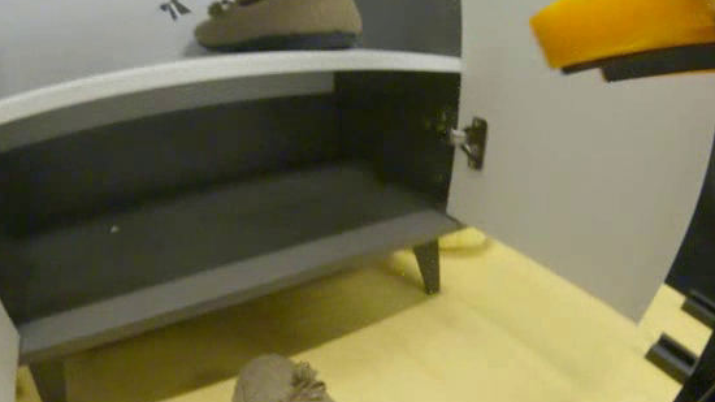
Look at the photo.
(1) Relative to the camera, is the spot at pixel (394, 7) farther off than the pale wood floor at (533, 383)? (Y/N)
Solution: Y
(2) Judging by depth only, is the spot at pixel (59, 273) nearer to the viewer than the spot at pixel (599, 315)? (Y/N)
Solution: Y
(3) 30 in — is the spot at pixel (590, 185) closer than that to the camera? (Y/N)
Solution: Y
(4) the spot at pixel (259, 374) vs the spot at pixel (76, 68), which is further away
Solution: The spot at pixel (76, 68)
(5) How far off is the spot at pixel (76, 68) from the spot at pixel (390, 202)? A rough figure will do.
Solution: Around 18 in
